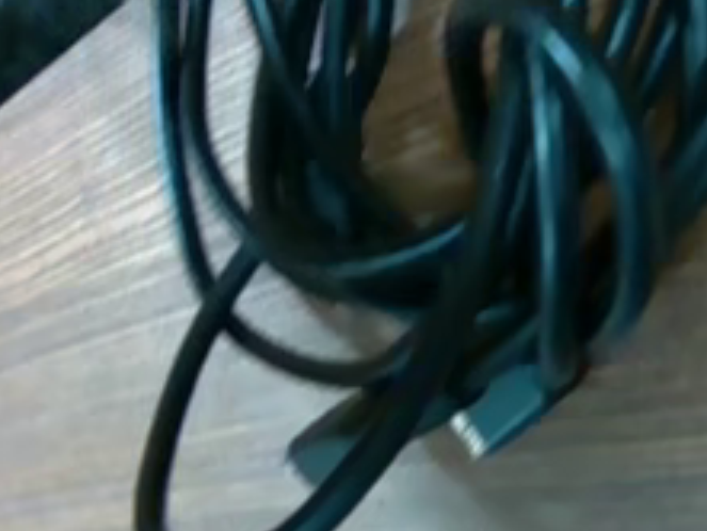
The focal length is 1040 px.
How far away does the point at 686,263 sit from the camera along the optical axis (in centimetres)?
16.2

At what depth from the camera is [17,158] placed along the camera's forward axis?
328 millimetres

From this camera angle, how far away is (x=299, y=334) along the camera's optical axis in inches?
9.30

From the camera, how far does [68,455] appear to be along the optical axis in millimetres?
312

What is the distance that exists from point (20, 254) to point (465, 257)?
0.671ft

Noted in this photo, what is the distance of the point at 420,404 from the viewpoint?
16.0 centimetres

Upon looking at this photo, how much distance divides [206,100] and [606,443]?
0.122m

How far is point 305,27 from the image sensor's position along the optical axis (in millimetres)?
215

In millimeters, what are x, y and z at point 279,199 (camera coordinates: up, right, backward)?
(13, -13, -215)

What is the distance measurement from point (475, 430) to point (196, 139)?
9.9 centimetres

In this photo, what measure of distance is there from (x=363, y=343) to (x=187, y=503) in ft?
0.257

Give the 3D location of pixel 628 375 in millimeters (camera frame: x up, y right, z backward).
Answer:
(-19, 47, -171)

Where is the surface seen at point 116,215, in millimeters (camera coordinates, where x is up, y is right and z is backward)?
(12, -59, -290)

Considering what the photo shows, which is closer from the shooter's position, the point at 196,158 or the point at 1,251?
the point at 196,158

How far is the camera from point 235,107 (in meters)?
0.251

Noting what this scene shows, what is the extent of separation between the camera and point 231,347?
10.01 inches

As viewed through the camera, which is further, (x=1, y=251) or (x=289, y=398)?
(x=1, y=251)

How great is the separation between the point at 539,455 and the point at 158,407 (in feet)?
0.344

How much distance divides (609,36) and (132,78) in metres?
0.154

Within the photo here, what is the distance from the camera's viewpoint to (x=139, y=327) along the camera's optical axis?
0.930ft
